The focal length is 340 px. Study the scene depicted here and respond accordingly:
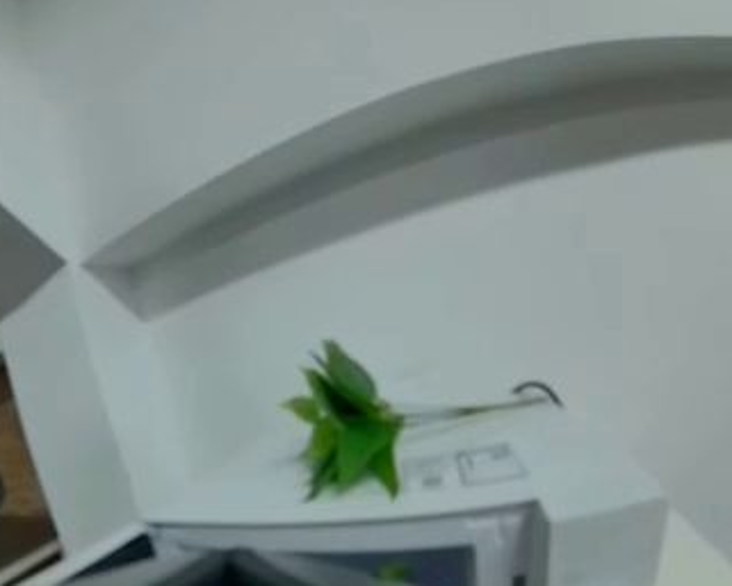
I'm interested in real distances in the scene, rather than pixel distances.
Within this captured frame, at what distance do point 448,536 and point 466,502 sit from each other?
0.092 feet

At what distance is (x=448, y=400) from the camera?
706 millimetres

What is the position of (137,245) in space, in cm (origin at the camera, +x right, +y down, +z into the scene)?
(-51.7, -14.2, 70.8)

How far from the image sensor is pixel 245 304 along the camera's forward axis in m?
0.764

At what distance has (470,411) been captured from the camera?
15.57 inches

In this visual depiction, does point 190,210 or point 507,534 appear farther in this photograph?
point 190,210

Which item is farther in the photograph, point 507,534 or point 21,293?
point 21,293

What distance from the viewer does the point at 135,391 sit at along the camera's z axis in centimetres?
65.6

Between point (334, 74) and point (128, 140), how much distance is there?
0.458 metres

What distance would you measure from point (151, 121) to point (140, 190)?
160mm

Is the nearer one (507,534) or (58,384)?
(507,534)

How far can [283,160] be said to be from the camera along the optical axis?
2.219 feet

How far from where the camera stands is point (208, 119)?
630 millimetres

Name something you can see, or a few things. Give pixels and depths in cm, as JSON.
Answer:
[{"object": "microwave", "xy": [493, 546], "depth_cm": 21.0}]

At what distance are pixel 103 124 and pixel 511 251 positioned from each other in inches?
37.06

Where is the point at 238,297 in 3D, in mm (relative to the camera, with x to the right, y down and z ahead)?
(-287, 2, 768)

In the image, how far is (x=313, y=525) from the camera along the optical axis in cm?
22.6

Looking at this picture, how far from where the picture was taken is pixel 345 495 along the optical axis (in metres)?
0.253
